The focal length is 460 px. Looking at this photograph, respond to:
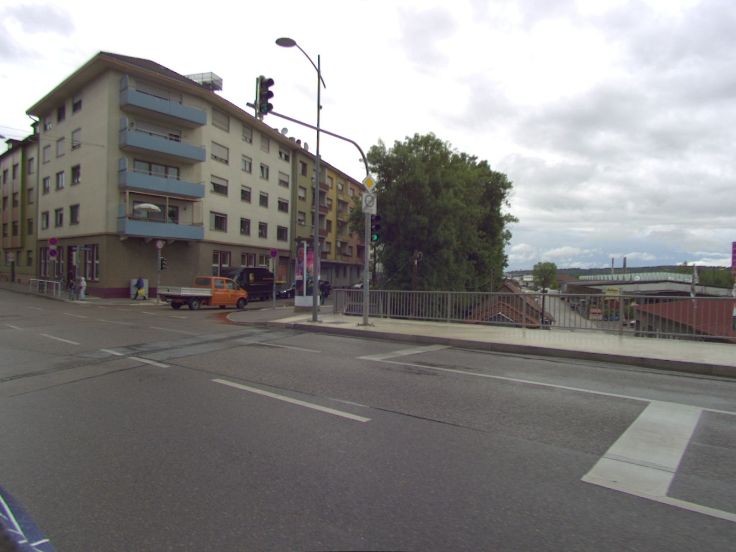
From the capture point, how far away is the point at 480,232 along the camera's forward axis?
45.2m

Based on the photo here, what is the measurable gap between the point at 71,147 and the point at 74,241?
7497mm

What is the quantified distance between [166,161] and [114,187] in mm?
3983

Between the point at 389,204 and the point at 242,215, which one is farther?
the point at 242,215

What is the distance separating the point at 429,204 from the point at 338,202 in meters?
35.3

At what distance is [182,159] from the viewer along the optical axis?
3439 cm

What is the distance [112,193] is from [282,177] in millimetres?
20296

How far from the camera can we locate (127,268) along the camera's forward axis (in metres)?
33.4

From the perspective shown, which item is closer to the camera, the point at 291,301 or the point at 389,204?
the point at 291,301

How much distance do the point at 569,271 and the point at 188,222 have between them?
104ft

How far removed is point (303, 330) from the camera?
69.8ft

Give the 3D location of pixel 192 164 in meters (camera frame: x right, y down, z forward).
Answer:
(-13.41, -8.28, 35.02)

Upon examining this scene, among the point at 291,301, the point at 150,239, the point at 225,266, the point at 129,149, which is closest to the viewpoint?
the point at 291,301

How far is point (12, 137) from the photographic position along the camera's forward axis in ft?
162

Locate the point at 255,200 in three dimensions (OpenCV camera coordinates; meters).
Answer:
(-11.10, -7.22, 45.03)

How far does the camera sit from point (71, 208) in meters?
37.2

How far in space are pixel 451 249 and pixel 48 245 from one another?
35229mm

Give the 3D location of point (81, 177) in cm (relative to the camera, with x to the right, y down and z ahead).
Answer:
(-2242, -750, 3582)

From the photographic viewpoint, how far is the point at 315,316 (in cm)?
2150

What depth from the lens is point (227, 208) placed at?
4103 cm

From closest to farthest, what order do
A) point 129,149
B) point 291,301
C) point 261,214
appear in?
point 291,301, point 129,149, point 261,214

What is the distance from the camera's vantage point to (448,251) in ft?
114

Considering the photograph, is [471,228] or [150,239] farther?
[471,228]
